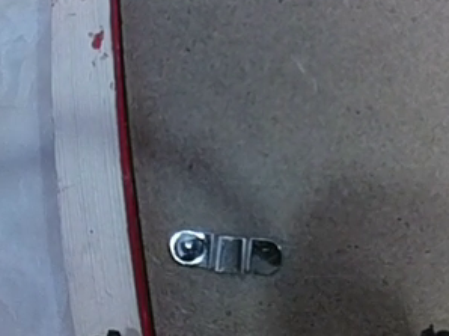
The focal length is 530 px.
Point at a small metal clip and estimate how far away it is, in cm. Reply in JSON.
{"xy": [223, 255], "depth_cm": 11.0}
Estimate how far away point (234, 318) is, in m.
0.11
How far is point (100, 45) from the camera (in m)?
0.12
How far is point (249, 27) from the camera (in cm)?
12.3
